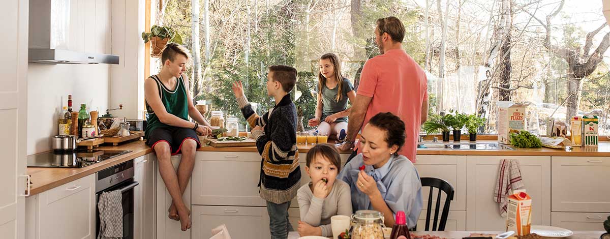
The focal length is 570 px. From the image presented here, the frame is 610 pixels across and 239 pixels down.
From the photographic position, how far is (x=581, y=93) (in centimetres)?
444

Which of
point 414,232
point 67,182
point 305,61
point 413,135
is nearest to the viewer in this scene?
point 414,232

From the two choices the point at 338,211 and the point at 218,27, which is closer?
the point at 338,211

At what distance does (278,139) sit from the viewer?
3182mm

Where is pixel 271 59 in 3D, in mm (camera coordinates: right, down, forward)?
(-257, -462, 4441)

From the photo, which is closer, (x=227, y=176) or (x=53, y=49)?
(x=53, y=49)

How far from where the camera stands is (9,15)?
81.7 inches

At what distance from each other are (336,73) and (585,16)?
1.96m

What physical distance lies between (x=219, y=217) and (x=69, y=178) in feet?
4.55

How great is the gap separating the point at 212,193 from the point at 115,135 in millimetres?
735

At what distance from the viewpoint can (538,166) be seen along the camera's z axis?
12.2 feet

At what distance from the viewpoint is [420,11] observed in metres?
4.43

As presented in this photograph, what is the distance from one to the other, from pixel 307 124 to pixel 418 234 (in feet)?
8.34

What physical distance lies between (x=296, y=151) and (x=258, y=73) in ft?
4.18

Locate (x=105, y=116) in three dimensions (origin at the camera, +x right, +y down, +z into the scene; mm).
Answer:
(-1351, -22, 3900)

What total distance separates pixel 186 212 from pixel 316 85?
1.40 meters

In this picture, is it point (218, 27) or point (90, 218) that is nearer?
point (90, 218)

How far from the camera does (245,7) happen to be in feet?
14.6

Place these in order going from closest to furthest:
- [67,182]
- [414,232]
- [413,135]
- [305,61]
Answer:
[414,232]
[67,182]
[413,135]
[305,61]

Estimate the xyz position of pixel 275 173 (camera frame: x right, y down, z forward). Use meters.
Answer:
(-0.17, 0.31, 3.30)

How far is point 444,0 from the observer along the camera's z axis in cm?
443

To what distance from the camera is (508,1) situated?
4.41 metres

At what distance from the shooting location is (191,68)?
4461mm
